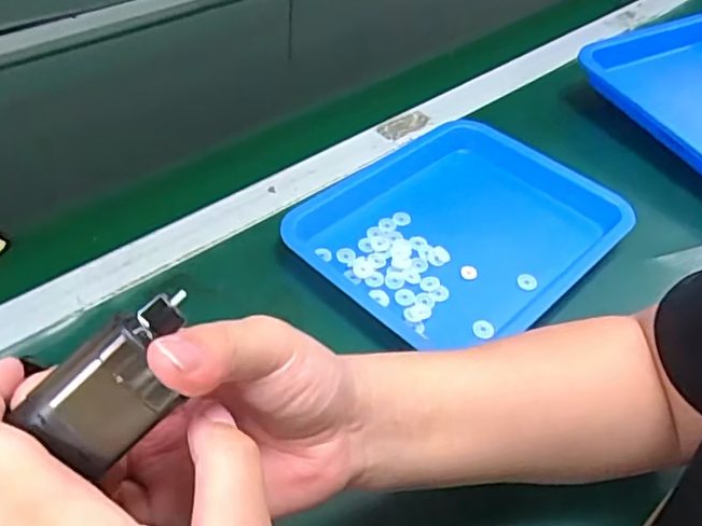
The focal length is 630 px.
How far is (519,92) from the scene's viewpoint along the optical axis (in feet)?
2.635

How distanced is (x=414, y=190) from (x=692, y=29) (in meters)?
0.465

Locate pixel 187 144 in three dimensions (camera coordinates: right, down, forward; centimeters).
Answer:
(-35.4, -25.5, 135.2)

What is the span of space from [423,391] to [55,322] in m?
0.328

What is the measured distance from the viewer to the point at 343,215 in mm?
605

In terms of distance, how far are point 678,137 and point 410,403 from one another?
610mm

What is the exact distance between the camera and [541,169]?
0.655m

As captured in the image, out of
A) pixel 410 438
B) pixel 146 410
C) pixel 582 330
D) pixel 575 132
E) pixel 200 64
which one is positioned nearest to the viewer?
pixel 146 410

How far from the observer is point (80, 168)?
1171 millimetres

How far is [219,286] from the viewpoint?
537 mm

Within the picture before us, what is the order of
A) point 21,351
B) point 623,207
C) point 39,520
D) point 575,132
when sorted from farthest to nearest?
1. point 575,132
2. point 623,207
3. point 21,351
4. point 39,520

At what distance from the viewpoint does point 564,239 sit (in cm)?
59.6

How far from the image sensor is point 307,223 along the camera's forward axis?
0.579 m

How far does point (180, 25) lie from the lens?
0.964 meters

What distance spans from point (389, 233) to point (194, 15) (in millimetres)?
582

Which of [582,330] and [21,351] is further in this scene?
[21,351]

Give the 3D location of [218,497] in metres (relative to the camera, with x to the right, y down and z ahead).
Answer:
(-0.043, 0.075, 0.201)

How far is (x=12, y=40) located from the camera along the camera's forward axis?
79.9 centimetres

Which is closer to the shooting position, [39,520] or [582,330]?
[39,520]

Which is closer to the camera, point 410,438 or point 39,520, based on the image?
point 39,520

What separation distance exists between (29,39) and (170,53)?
255 millimetres

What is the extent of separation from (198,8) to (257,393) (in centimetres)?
85.1

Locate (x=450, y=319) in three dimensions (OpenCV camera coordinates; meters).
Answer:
(0.083, 0.048, 0.528)
